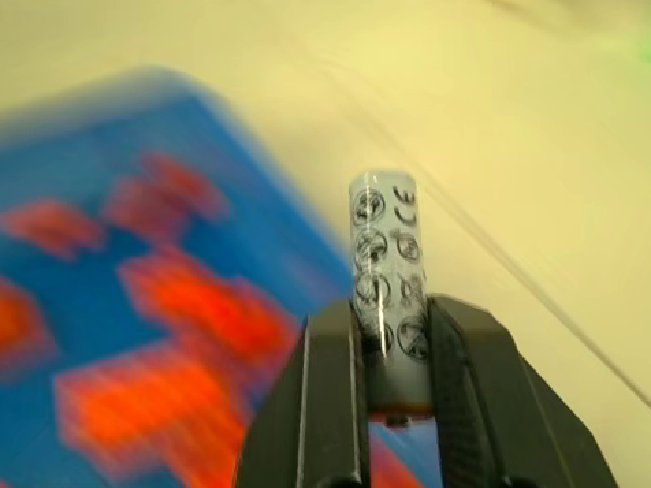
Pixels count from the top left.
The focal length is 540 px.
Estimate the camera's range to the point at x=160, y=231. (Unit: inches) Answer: Roughly 9.9 inches from the viewpoint.
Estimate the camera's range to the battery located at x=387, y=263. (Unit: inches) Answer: Roughly 3.8 inches from the viewpoint.
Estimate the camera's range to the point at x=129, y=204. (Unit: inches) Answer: Roughly 10.4 inches from the viewpoint.
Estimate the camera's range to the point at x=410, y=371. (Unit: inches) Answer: Roughly 3.4 inches from the viewpoint.
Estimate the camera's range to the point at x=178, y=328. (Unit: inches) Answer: Roughly 8.6 inches from the viewpoint.
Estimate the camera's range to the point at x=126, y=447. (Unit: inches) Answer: Roughly 7.3 inches from the viewpoint.
